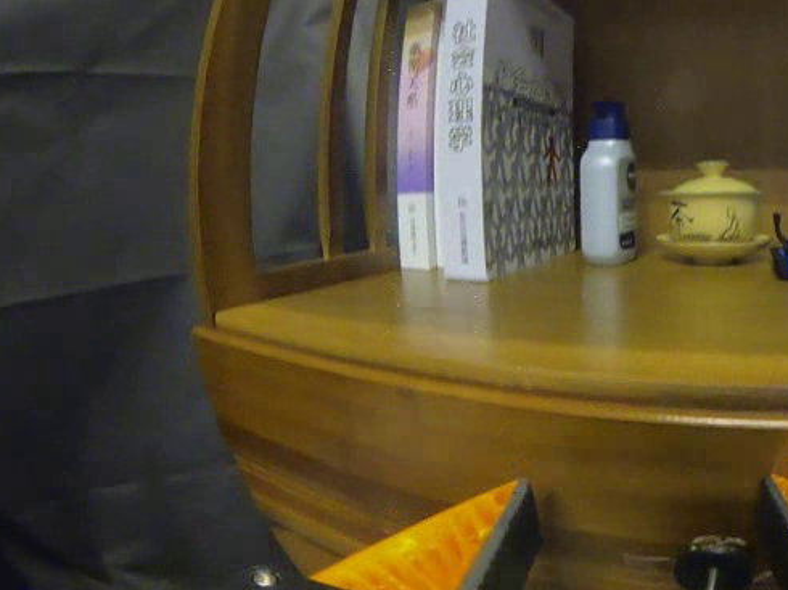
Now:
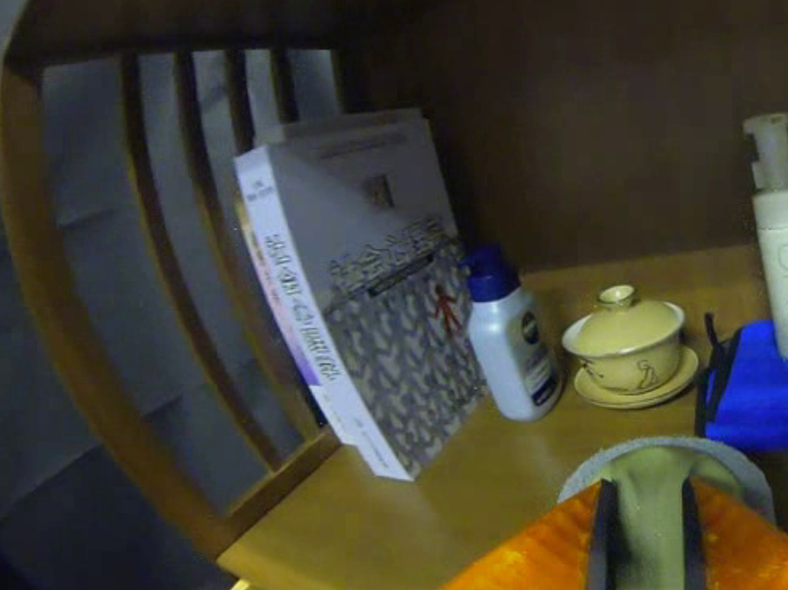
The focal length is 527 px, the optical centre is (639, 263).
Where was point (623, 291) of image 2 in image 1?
[718, 164]
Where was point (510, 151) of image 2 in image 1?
[630, 68]
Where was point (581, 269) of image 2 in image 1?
[666, 172]
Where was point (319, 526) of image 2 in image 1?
[367, 297]
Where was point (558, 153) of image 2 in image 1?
[671, 75]
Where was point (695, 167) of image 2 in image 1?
[780, 102]
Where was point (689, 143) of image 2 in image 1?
[778, 83]
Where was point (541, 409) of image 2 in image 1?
[624, 253]
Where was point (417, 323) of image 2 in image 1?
[532, 152]
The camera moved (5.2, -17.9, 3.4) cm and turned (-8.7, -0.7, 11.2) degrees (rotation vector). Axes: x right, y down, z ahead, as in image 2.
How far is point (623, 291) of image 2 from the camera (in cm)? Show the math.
Same point in image 1: (718, 164)
Lens distortion: too large to triangulate
Estimated depth ≈ 34.8 cm
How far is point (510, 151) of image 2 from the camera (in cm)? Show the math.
Same point in image 1: (630, 68)
Lens distortion: too large to triangulate
Estimated depth ≈ 41.0 cm
